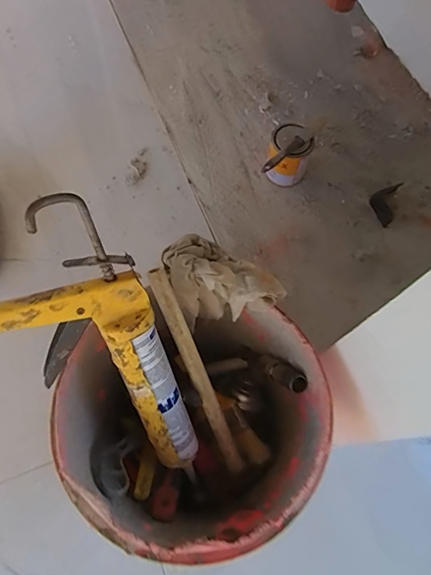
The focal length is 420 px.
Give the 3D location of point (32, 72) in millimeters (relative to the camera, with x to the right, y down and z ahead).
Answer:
(-447, -525, 1028)

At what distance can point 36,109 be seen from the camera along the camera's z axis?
39.66 inches

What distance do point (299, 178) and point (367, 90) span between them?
31.5 cm

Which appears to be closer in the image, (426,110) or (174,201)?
(174,201)

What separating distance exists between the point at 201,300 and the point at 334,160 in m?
0.591

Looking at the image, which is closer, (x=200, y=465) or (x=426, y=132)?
(x=200, y=465)

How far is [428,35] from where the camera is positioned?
95.7 centimetres

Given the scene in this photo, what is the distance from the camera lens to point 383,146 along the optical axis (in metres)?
0.941

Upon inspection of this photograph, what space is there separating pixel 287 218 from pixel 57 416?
59.2 centimetres

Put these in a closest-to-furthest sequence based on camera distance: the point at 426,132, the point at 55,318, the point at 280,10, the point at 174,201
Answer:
the point at 55,318, the point at 174,201, the point at 426,132, the point at 280,10

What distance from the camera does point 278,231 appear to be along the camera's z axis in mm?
845

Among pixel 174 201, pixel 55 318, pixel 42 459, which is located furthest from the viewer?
pixel 174 201

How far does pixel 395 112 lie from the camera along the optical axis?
968 mm

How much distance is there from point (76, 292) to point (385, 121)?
87.0 cm

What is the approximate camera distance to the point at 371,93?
989 millimetres

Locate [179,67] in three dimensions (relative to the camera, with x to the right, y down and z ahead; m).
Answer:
(-0.085, -0.526, 1.010)

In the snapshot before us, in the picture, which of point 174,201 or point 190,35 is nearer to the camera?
point 174,201

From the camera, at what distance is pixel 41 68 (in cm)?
103.0

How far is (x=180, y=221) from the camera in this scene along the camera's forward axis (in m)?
0.859

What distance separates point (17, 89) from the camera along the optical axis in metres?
1.019

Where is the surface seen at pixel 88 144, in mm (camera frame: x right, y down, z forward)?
(-289, -328, 963)

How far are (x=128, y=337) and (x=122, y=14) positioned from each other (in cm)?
102.7

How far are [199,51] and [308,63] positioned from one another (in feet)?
0.883
